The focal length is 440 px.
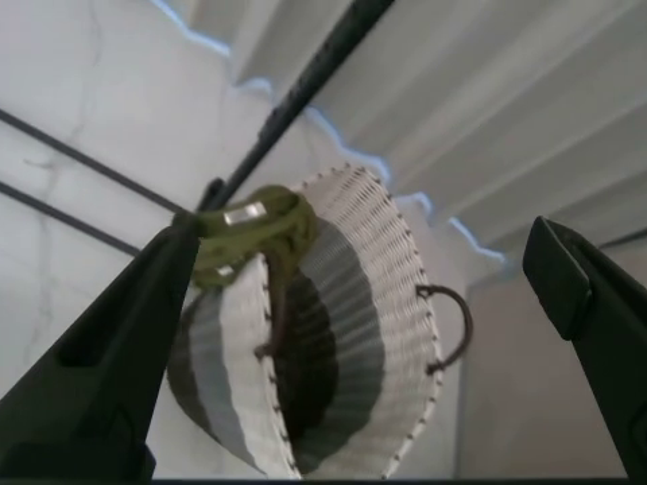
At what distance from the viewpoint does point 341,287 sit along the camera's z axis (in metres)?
0.92

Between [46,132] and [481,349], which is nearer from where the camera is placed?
[46,132]

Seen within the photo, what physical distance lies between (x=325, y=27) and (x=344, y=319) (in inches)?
28.28

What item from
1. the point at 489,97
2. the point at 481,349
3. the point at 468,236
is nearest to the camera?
the point at 489,97

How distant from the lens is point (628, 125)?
105.1 centimetres

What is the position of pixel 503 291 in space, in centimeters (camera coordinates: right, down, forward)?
(56.5, 15.4, 135.6)

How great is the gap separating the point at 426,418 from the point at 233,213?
406mm

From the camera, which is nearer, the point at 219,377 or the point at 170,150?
the point at 219,377

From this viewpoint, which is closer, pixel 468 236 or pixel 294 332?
pixel 294 332

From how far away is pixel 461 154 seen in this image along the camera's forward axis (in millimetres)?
1261

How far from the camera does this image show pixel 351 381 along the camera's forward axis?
872 mm

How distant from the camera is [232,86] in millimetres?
1251

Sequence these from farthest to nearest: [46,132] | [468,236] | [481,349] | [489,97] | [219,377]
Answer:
[468,236] > [481,349] > [489,97] > [46,132] > [219,377]

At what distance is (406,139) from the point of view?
1.30 meters

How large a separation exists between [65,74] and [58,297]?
52.6cm

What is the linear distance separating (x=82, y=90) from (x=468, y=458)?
1.34 m

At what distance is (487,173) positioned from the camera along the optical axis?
128.1 cm

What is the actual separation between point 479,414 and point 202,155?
1.02 m

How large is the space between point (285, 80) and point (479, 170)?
0.62 meters

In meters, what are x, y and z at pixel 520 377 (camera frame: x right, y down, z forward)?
(0.532, 0.364, 1.158)

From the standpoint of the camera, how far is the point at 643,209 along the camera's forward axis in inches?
46.06

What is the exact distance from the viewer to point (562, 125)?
1095mm

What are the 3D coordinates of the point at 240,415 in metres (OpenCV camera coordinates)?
(-0.117, 0.246, 0.619)
